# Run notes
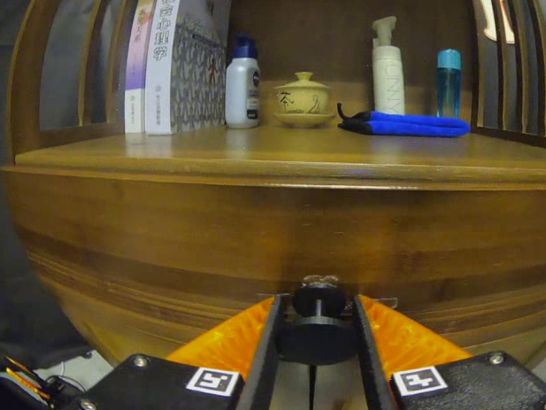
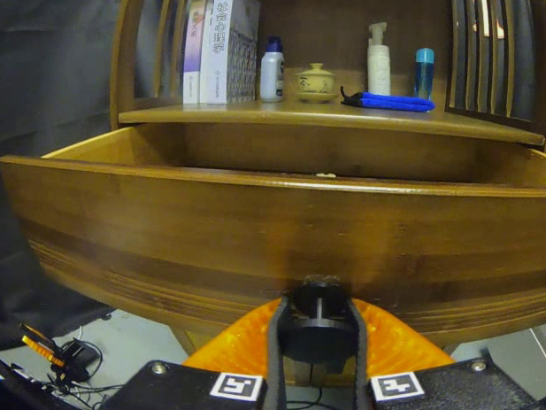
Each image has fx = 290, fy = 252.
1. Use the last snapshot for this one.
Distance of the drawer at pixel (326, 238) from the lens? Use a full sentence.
From where the picture was taken, the drawer at pixel (326, 238) is about 5.4 inches away.
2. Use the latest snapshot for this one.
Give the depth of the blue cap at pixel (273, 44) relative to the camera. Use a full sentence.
The range from the camera to the blue cap at pixel (273, 44) is 17.3 inches.
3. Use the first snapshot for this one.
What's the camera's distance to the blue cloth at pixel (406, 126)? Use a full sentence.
The blue cloth at pixel (406, 126) has a depth from the camera of 10.7 inches.
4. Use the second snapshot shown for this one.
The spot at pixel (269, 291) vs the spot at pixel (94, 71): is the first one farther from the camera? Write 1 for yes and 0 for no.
0
